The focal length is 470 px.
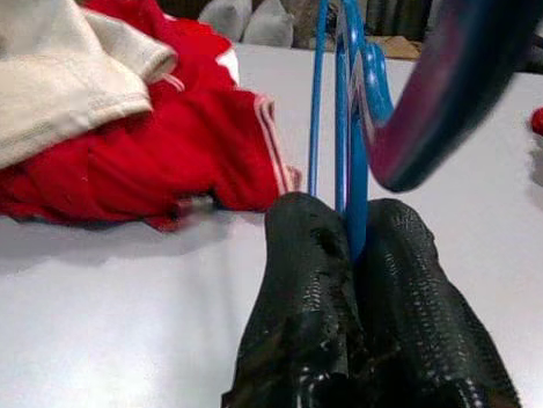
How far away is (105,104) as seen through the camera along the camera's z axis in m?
0.305

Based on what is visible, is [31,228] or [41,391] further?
[31,228]

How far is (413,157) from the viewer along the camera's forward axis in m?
0.058

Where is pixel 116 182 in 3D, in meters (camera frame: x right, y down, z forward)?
(-0.092, -0.013, 0.286)

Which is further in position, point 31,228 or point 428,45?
point 31,228

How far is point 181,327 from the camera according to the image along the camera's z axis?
24.4 cm

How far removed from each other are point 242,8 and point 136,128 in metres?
1.169

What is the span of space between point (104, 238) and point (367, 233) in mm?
246

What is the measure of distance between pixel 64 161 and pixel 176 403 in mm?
155

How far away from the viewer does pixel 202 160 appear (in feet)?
1.052

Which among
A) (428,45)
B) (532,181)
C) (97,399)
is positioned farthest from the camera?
(532,181)

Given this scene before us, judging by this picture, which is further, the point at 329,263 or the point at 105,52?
the point at 105,52

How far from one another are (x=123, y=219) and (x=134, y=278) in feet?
0.160

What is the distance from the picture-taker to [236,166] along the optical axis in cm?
32.3

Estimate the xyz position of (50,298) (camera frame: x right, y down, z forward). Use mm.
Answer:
(-114, 49, 255)

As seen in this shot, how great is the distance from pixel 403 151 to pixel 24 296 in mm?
249

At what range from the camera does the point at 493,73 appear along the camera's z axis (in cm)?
5.2

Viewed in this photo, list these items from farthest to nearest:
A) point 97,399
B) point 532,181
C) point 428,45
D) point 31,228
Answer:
point 532,181
point 31,228
point 97,399
point 428,45

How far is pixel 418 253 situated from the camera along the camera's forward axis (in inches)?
2.83

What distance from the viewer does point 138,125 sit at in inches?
12.80

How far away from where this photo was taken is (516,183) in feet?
1.325

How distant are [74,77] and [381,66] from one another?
0.904 ft

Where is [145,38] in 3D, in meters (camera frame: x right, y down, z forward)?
(-0.103, -0.135, 0.383)
